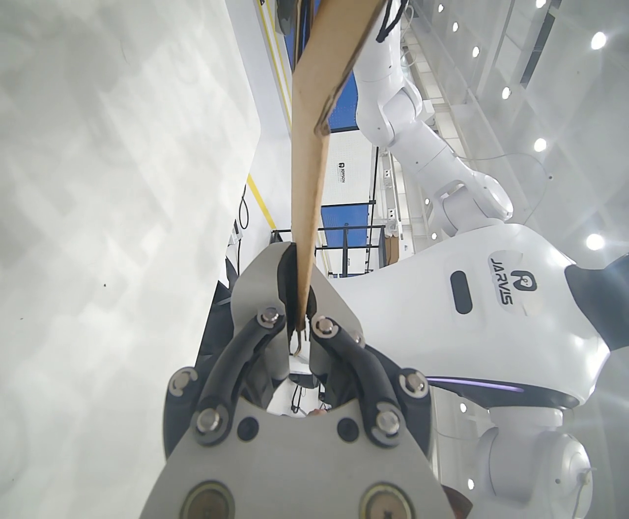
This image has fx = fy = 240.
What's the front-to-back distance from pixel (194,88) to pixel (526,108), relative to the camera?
2.96 m
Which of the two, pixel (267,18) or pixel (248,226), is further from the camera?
pixel (267,18)
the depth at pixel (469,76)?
4.30 m
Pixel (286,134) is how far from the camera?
2.89 m
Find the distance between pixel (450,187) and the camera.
0.49 m
